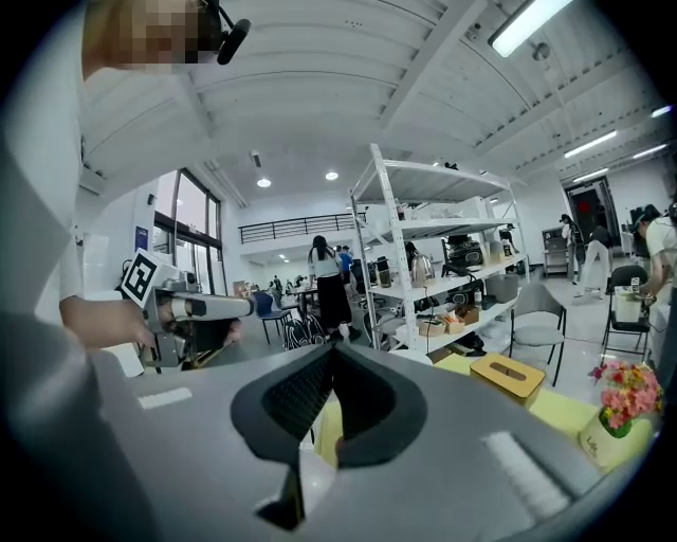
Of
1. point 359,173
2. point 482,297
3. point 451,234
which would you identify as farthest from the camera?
point 359,173

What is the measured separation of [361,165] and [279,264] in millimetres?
5905

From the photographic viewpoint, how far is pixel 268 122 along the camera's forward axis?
1275 mm

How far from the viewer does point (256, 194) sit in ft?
21.397

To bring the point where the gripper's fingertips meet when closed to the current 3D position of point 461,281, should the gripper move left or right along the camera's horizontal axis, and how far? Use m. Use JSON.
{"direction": "right", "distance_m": 0.895}

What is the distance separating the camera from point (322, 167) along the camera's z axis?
559.5cm

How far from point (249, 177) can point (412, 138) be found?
5.849m

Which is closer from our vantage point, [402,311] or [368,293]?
[368,293]

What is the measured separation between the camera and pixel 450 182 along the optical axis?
1.226 meters

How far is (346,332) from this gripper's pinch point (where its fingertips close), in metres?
2.314

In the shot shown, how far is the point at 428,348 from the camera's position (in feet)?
2.886

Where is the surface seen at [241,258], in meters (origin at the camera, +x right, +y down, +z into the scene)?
(-4.345, -0.353, 6.859)

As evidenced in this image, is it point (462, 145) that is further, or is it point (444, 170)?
point (462, 145)

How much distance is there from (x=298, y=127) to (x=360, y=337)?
105.70 inches

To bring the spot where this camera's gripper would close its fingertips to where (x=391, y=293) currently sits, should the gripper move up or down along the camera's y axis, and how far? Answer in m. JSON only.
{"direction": "down", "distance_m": 0.134}

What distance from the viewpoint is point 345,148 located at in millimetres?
4577

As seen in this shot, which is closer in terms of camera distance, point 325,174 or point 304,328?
point 304,328

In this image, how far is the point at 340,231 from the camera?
7.485m

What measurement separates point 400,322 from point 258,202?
7819mm

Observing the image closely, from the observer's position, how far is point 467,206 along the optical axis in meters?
1.194

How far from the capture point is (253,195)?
258.65 inches

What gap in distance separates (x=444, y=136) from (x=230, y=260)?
7381 mm

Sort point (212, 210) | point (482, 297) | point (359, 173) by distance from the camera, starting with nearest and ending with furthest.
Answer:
point (482, 297), point (212, 210), point (359, 173)

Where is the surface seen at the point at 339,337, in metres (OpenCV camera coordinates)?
(0.056, 1.027, 2.216)

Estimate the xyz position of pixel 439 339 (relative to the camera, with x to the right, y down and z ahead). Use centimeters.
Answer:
(71.6, 50.0, 93.3)

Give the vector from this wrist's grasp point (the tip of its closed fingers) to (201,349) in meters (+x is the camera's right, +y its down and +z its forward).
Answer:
(-0.206, 0.080, 0.088)

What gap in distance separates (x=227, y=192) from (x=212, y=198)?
710 millimetres
